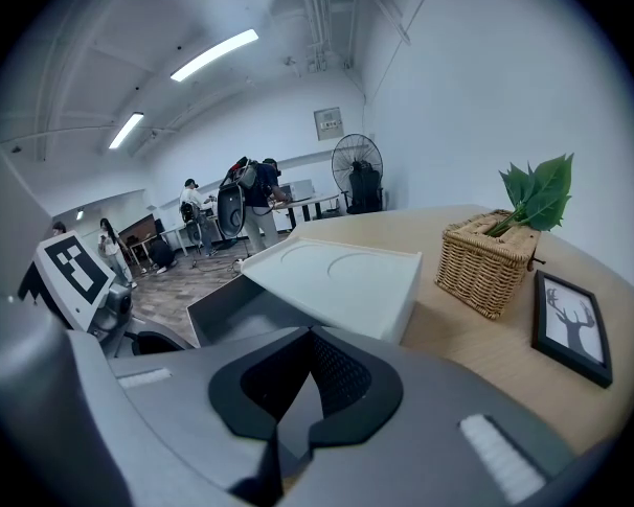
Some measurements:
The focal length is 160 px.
1. Point (321, 304) to the box lid at pixel (343, 282), how far?
about 4.0cm
2. Tell me how far into the scene the box lid at pixel (343, 282) sits, measured from the camera.
about 17.9cm
3. What is the distance between the camera and point (346, 309)?
about 14.0cm
4. Tell me if point (423, 231) is beyond 70cm from the camera. (yes/no)
no
5. Estimate the distance between the camera and point (181, 164).
about 270.3cm
6. Tell me if point (321, 304) is farther away than point (430, 306). (yes/no)
no
7. In three-dimensional space, how far apart are point (191, 150) and point (423, 231)?
about 440.1cm
